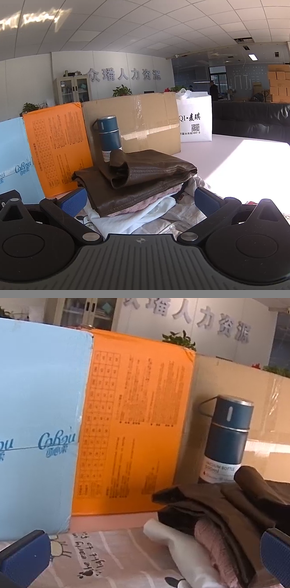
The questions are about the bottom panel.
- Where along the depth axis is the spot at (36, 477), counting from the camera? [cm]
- The depth is 36.7 cm.
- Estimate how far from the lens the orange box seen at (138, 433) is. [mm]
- Estimated at 499 mm.
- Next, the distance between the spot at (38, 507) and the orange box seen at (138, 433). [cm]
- They're about 19.5 cm apart.
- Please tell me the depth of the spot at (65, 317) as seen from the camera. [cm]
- Somewhere near 338.6 cm.
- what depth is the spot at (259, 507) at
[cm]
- Depth: 35.8 cm.
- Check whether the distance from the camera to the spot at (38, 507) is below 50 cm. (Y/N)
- Y.
